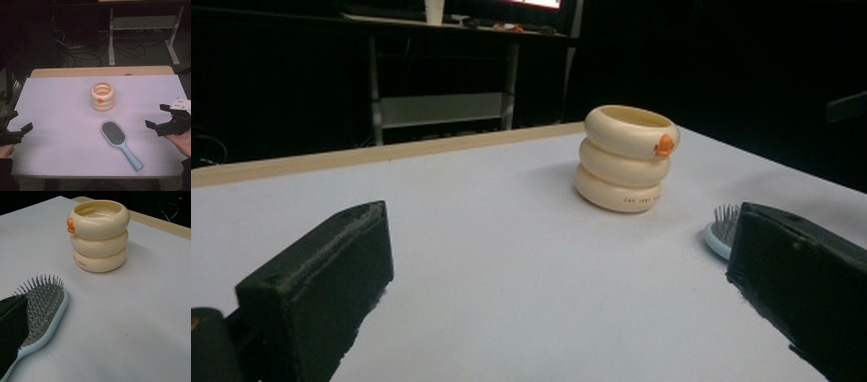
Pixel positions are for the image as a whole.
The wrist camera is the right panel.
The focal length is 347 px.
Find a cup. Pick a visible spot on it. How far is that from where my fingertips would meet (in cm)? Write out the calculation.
Where the fingertips would meet: at (558, 213), depth ≈ 11.4 cm
Cup: at (627, 158), depth ≈ 35.4 cm
Forward = object depth − fingertip depth = 35.4 − 11.4 = 24.0 cm
Right of the fingertips ≈ 9.0 cm
Down from the fingertips ≈ -4.1 cm
Distance = √(forward² + right² + down²) = √(24.0² + 9.0² + (-4.1)²) = 26.0 cm
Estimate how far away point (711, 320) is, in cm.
26.5
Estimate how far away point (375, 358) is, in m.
0.202
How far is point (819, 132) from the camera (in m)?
1.076
